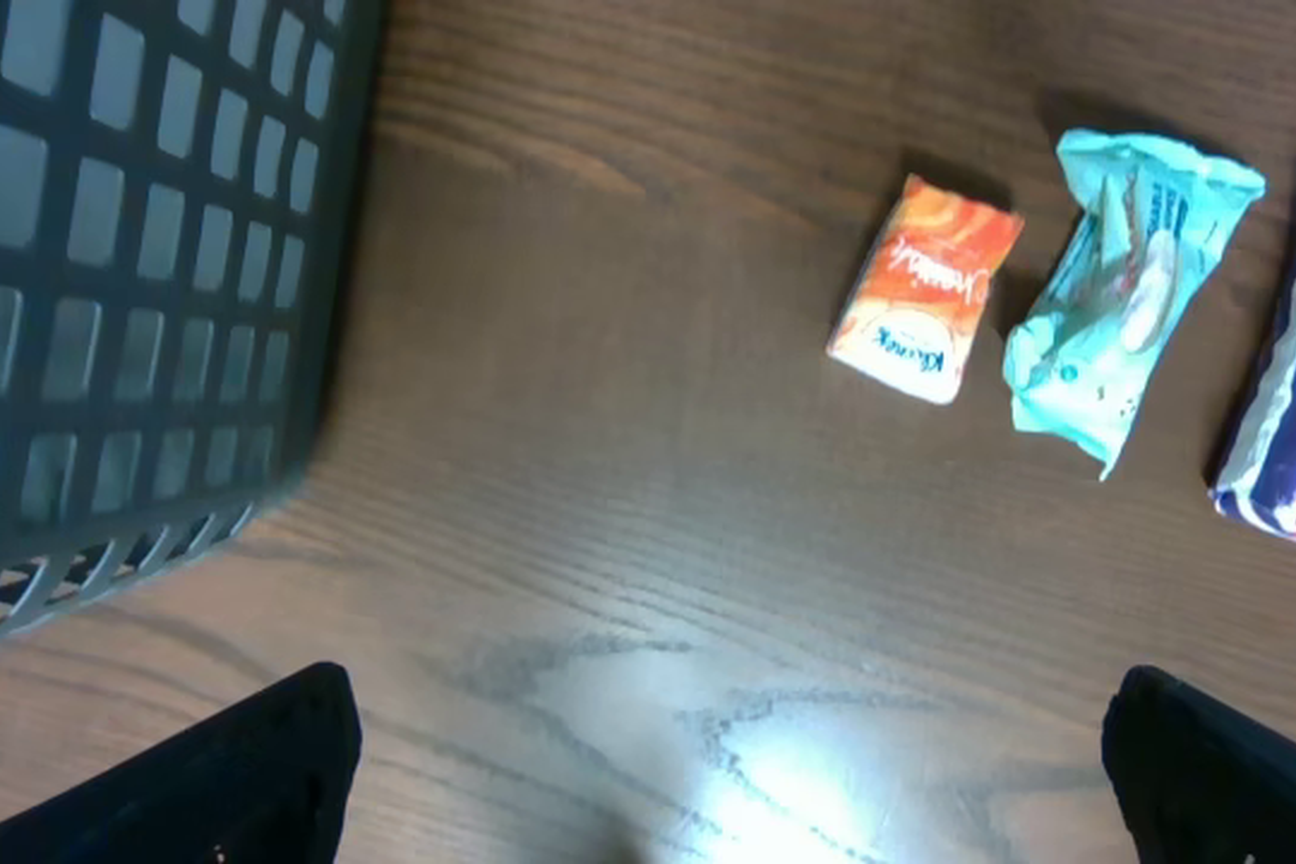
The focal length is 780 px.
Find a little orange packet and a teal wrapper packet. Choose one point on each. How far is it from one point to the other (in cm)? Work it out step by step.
Little orange packet: pixel (906, 332), depth ≈ 28.6 cm
Teal wrapper packet: pixel (1162, 195), depth ≈ 27.1 cm
Gap across the image ≈ 9.9 cm
Depth gap = 28.6 − 27.1 = 1.5 cm
Total distance = √(gap across the image² + depth gap²) = √(9.9² + 1.5²) = 10.0 cm
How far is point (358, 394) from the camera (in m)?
0.343
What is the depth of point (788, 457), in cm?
32.5
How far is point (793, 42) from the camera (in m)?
0.322
